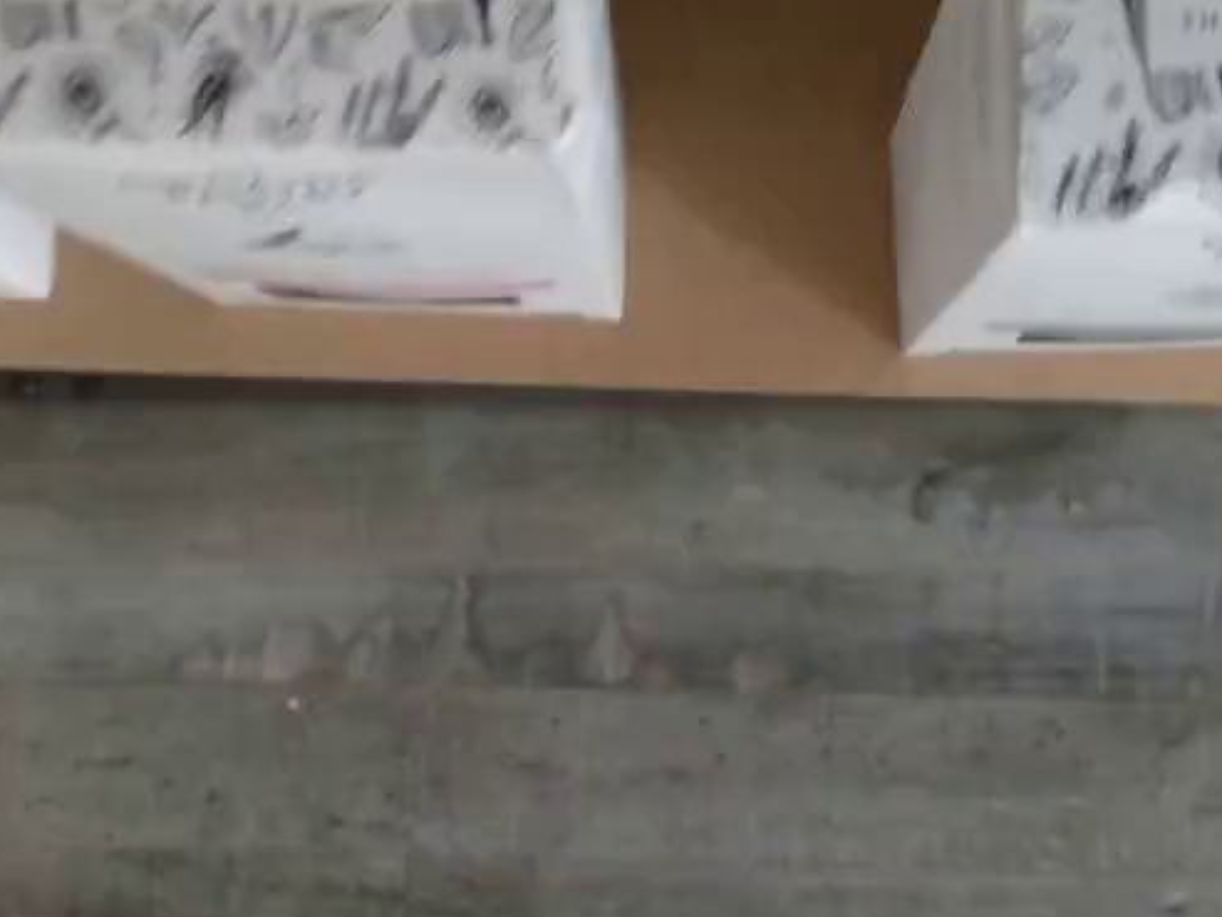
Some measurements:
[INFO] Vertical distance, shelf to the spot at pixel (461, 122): 7.2 inches
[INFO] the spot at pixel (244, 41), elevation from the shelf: 7.2 inches
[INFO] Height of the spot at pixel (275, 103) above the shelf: 7.2 inches
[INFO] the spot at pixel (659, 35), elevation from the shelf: 0.0 inches
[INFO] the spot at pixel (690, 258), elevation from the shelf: 0.0 inches
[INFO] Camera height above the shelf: 17.0 inches
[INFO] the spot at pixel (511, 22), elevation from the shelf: 7.3 inches
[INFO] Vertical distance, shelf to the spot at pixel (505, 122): 7.2 inches
